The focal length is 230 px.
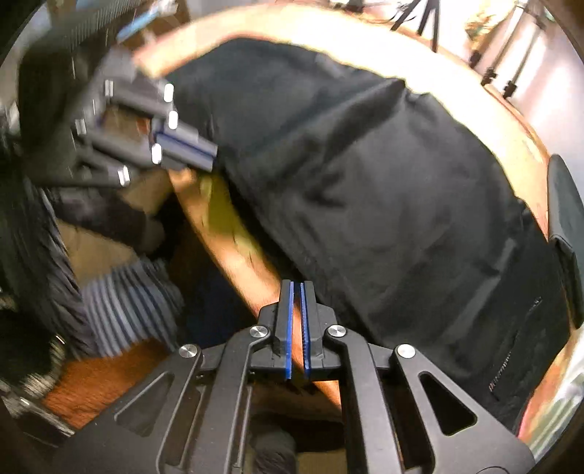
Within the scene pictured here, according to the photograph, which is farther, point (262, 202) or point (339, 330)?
point (262, 202)

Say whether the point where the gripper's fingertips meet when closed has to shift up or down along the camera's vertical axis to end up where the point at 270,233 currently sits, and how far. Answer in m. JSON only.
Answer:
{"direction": "up", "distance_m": 0.034}

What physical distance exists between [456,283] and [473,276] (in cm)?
2.2

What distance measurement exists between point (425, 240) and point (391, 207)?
1.46 inches

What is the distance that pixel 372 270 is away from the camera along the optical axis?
0.14 metres

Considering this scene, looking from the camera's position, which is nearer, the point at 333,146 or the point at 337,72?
the point at 333,146

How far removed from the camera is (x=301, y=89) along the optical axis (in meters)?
0.21

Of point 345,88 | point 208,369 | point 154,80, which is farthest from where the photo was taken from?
point 345,88

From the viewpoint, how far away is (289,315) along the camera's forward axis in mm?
92

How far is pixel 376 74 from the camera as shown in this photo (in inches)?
8.71

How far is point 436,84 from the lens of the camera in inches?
9.44

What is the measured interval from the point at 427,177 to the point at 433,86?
209 millimetres

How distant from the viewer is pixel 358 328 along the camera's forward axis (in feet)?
0.42

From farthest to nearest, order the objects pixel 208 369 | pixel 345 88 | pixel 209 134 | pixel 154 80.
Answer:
pixel 345 88
pixel 209 134
pixel 154 80
pixel 208 369

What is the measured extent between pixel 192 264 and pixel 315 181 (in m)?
0.39

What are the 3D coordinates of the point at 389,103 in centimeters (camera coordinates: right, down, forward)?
(9.9, -13.1, 19.0)

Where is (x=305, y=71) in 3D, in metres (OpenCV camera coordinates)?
(0.014, -0.191, 0.221)

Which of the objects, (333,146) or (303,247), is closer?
(303,247)

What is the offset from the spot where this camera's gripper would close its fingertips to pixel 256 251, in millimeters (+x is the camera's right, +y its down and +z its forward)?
(-27, -22, 24)

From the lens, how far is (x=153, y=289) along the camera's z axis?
1.261 ft

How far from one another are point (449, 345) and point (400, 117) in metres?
0.21

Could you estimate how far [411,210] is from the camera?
0.15 m

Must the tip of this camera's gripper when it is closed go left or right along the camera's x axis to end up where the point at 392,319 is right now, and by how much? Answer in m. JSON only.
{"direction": "right", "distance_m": 0.064}

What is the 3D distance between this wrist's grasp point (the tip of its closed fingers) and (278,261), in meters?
0.03

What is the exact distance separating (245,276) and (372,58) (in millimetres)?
343

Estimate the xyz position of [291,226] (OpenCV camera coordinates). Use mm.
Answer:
(-2, -2, 150)

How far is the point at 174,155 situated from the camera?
134mm
